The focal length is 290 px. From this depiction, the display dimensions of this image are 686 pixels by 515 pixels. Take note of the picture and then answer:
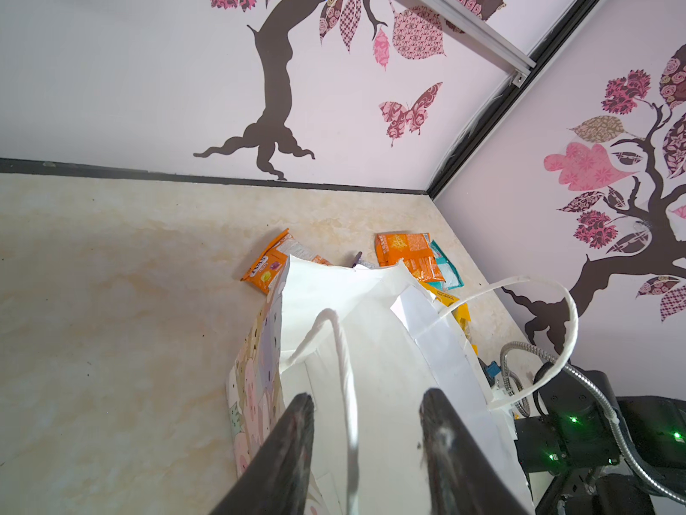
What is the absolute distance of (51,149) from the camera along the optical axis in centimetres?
46.6

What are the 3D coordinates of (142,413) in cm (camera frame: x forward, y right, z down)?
(34.9, -22.1, 16.1)

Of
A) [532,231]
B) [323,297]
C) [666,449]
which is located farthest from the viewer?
[532,231]

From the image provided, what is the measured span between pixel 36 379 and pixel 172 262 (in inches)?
6.99

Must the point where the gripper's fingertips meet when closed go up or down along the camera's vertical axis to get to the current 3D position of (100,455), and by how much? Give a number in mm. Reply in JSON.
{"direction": "down", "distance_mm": 138}

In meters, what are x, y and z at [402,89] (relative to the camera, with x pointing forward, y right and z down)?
(0.648, 0.141, -0.366)

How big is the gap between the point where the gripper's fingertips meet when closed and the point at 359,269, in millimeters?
150

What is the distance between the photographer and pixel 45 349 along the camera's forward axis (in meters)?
0.35

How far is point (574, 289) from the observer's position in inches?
27.41

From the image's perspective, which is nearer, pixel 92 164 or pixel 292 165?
pixel 92 164

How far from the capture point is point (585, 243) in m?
0.67

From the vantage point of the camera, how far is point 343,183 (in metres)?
0.80

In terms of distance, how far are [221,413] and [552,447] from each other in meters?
0.41

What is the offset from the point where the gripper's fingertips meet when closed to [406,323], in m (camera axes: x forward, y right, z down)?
(0.170, 0.053, 0.010)

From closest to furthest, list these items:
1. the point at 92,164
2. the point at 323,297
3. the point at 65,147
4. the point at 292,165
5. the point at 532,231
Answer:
the point at 323,297 → the point at 65,147 → the point at 92,164 → the point at 292,165 → the point at 532,231

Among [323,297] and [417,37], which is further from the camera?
[417,37]

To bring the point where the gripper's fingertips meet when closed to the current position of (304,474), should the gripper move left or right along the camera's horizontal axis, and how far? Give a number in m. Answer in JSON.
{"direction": "left", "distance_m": 0.018}

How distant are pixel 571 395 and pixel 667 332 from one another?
522 mm

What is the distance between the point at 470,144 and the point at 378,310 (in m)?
0.79

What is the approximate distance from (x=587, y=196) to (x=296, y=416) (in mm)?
858

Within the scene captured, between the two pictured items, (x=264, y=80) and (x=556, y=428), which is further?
(x=264, y=80)

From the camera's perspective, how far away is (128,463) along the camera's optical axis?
0.32m

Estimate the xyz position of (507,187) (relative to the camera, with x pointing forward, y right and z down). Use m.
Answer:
(0.798, 0.486, -0.193)

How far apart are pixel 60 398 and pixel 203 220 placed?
0.911ft

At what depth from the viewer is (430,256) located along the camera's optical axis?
65.7 cm

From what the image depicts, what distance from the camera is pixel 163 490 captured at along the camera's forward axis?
322 millimetres

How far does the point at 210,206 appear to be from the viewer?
0.54 metres
